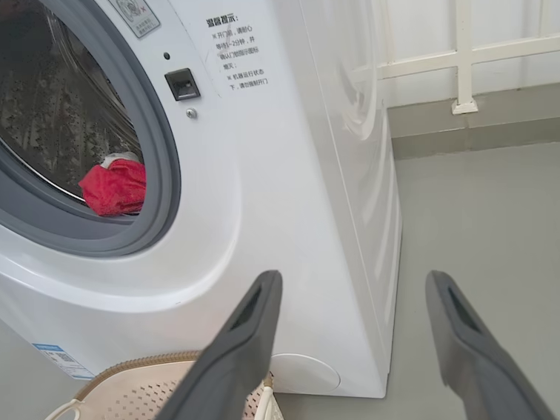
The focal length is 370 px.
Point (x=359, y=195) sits 40 cm from the camera.
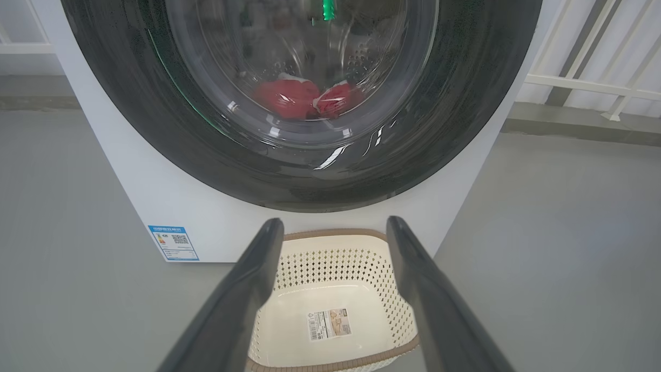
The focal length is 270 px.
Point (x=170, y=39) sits 29 cm from the camera.
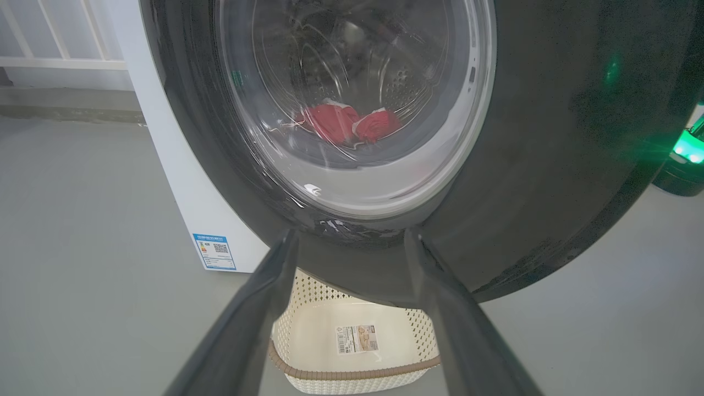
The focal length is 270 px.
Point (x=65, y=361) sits 44 cm from the camera.
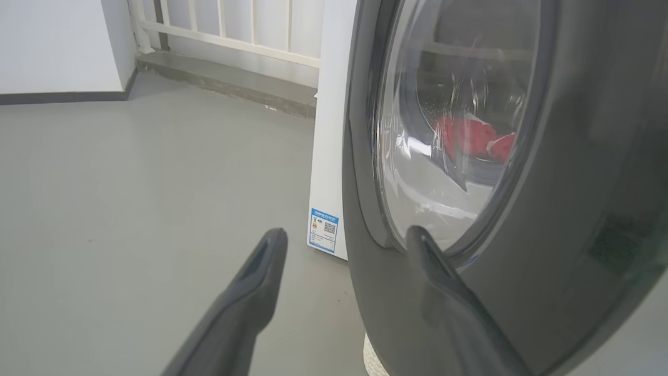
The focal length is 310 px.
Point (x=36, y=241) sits 69 cm from the camera.
